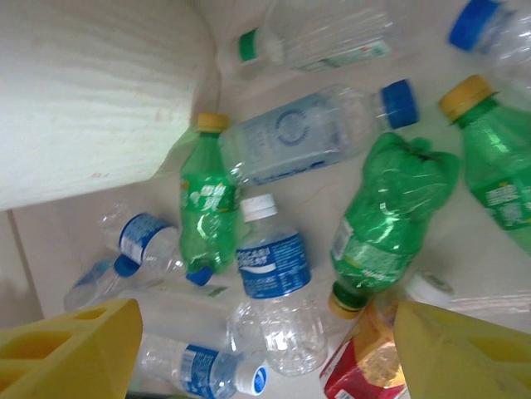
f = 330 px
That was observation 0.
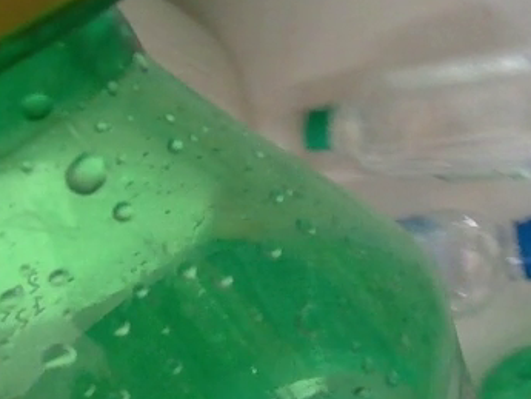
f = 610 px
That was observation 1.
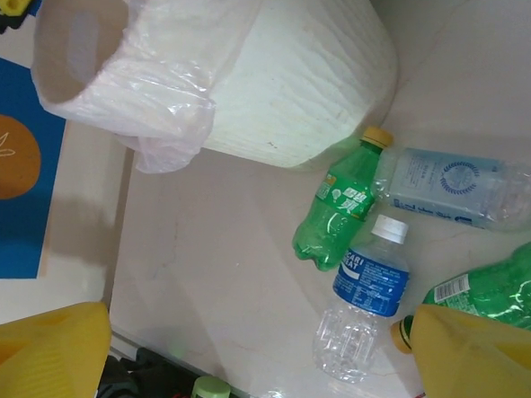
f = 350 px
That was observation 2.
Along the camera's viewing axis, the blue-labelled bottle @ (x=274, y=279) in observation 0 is twenty-eight centimetres out.
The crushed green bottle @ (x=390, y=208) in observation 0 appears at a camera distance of twenty-two centimetres.
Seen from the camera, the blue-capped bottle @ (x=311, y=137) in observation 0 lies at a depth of twenty-five centimetres.
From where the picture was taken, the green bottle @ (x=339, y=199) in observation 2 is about thirty-six centimetres away.
